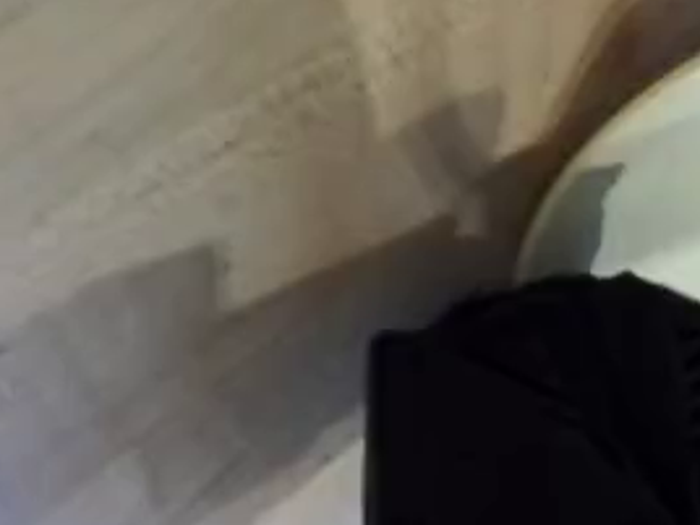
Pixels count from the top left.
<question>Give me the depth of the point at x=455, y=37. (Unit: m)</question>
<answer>Estimated at 0.15 m.</answer>
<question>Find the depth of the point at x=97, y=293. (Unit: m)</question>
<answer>Around 0.12 m.</answer>
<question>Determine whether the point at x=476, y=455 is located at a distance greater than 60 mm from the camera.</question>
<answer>Yep</answer>
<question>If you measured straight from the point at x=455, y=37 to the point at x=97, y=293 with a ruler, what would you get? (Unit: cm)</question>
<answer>Approximately 7 cm.</answer>
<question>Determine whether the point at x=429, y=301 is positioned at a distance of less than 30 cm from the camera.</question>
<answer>Yep</answer>
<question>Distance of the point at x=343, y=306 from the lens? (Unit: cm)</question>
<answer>Roughly 16 cm.</answer>
